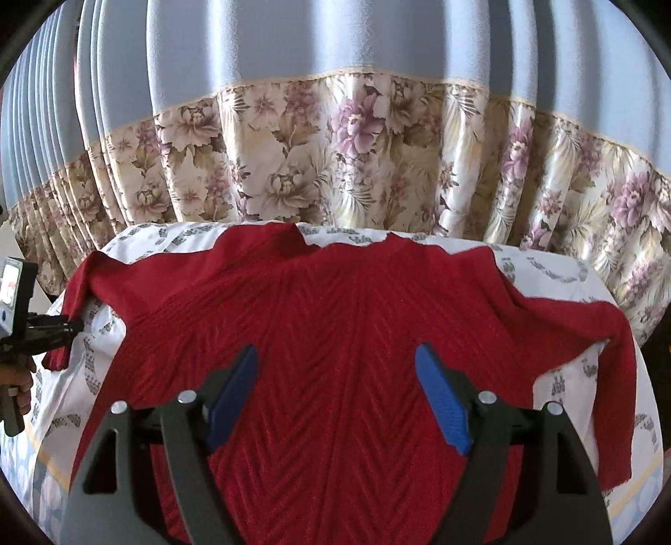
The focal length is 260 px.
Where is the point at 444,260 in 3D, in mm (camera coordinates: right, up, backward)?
(126, 18, -280)

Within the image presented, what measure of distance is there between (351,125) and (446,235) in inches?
10.81

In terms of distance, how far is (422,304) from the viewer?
0.742 feet

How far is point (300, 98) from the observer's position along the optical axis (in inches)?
16.94

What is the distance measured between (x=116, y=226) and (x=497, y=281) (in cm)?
104.7

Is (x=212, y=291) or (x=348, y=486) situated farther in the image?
(x=212, y=291)

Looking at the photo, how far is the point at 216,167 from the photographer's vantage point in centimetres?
58.2

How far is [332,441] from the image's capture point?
15.5 centimetres

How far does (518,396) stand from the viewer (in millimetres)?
158

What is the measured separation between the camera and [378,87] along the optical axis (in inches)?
13.12

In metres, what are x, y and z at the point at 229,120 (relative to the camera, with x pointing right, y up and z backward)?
(-0.205, 0.299, -0.398)

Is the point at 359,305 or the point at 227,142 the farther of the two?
the point at 227,142

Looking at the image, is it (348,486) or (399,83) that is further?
(399,83)

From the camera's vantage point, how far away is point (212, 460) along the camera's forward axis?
0.14 metres

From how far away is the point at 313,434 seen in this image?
160 millimetres

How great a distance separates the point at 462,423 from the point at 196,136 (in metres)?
0.71

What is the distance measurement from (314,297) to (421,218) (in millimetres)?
450

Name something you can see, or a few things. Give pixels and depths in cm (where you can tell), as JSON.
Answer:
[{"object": "white printed cloth", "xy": [562, 272]}, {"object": "floral curtain", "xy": [335, 146], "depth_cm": 43.2}, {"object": "small red knit sweater", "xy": [335, 318], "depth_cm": 22.6}]
